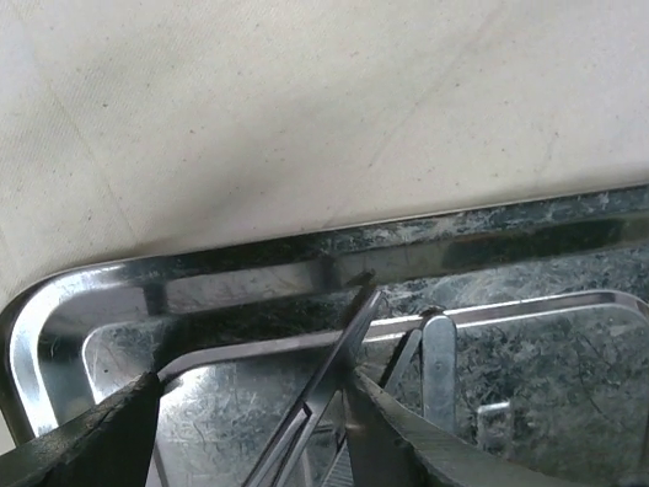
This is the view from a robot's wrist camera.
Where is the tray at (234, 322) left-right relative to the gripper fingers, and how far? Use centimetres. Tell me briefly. For the tray: 0.5 centimeters left.
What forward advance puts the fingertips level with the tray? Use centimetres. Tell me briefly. 1.0 centimeters from the fingertips.
